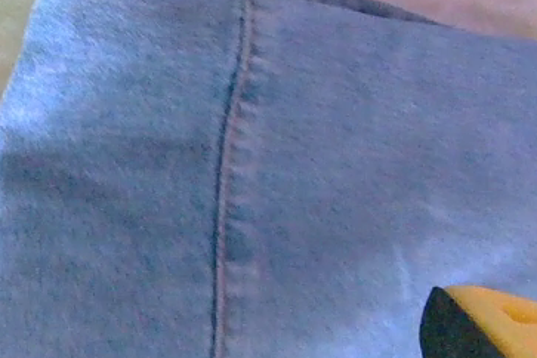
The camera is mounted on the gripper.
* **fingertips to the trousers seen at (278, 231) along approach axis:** 9.3 cm
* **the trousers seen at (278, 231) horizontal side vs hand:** right
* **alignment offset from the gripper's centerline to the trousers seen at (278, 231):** 3.0 cm right, 7.4 cm down
